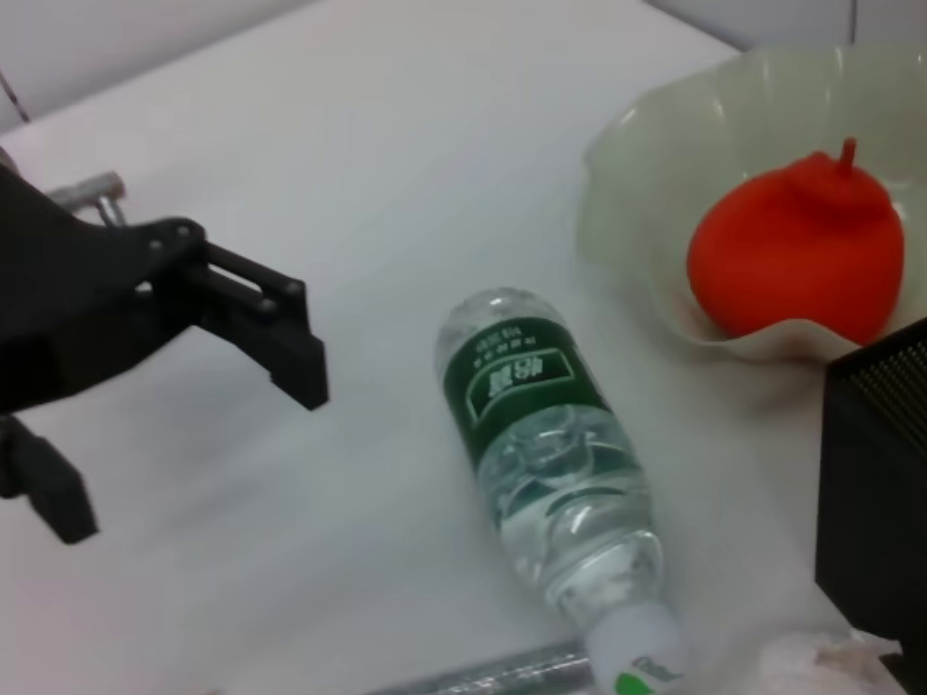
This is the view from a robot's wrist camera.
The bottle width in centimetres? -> 5.5 cm
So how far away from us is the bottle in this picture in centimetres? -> 34.6 cm
